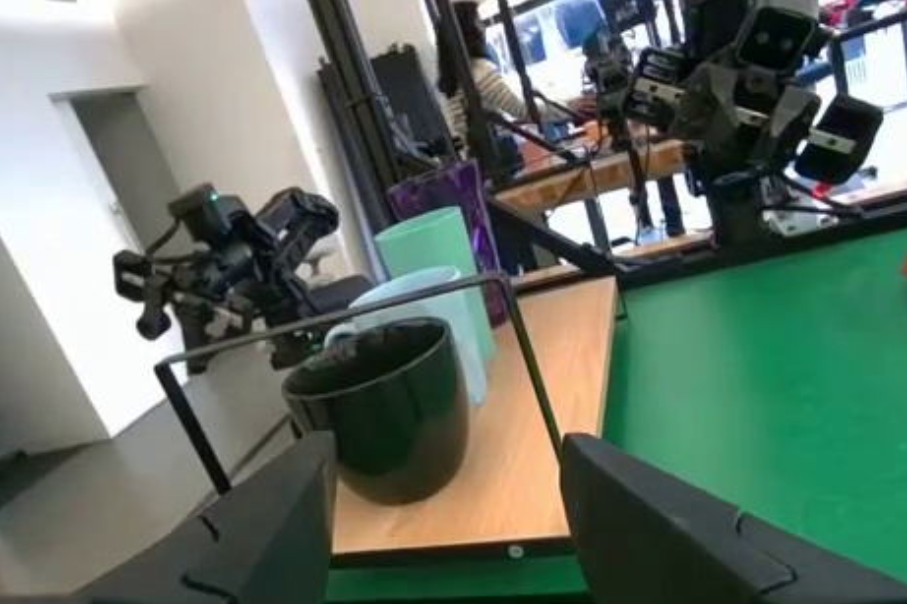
The gripper must shift which way to line up with the black mug near (376, 400), left or right?
left
how far ahead along the gripper direction is the black mug near (376, 400)
[m]
0.223
